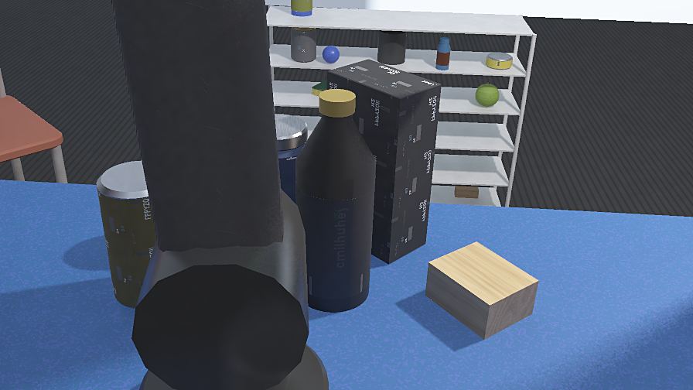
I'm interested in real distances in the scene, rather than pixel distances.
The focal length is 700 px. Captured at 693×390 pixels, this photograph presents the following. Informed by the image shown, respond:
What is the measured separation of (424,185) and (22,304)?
1.289ft

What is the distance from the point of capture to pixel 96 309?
0.637 m

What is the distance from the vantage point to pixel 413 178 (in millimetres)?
685

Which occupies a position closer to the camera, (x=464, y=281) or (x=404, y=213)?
(x=464, y=281)

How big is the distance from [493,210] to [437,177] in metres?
1.676

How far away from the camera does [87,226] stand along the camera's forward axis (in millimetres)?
759

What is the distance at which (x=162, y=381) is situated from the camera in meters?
0.512

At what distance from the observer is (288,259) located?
43.8 centimetres

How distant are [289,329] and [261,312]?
21 mm

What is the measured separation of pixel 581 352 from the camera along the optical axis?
605 mm

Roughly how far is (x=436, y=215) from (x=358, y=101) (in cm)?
19.7

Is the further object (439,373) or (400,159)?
(400,159)

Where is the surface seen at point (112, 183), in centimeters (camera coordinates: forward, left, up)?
(59.1, 19.6, 1.0)

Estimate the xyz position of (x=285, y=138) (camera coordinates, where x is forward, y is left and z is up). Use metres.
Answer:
(0.659, 0.057, 0.052)

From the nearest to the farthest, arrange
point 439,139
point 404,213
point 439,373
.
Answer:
point 439,373 → point 404,213 → point 439,139

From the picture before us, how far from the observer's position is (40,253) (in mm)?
712

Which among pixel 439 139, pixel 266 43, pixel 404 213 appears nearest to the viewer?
pixel 266 43

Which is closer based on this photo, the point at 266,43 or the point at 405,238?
the point at 266,43

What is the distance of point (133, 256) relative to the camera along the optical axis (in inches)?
23.79

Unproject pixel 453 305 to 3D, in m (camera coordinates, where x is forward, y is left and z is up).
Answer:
(0.637, -0.097, -0.100)

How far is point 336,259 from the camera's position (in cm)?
61.4

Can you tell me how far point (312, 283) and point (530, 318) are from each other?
0.661 ft

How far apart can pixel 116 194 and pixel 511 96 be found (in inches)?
80.98
